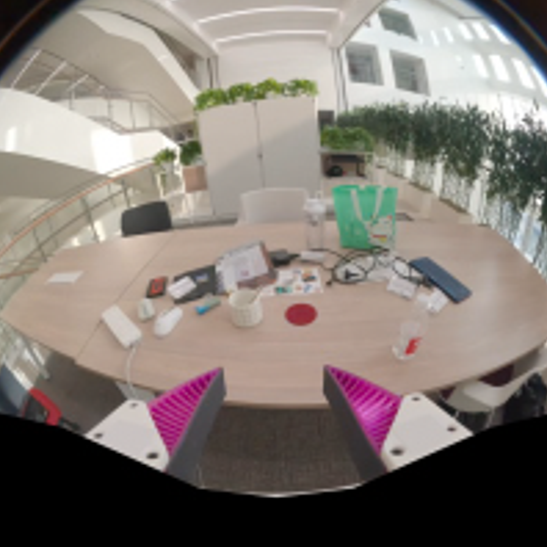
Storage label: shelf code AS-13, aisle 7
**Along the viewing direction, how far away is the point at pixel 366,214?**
From where the picture was taken, the point at pixel 366,214 is about 86.3 cm away.

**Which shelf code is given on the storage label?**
AS-13

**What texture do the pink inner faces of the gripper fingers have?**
Ridged, with parallel lines

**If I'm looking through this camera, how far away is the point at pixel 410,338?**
In camera coordinates, the point at pixel 410,338 has a depth of 45.1 cm.

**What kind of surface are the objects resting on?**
They are on a light wood-coloured table.

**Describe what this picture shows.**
A two-fingered gripper faces a table scattered with items such as cables, papers and a green bag, in a bright indoor space with plants.

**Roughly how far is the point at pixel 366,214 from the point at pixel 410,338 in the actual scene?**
Measured point to point, the point at pixel 366,214 and the point at pixel 410,338 are 55.7 cm apart.

